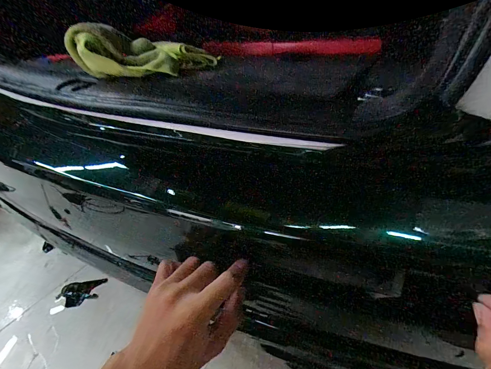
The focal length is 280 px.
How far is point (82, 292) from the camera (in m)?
0.903
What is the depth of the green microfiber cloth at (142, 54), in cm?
52.6
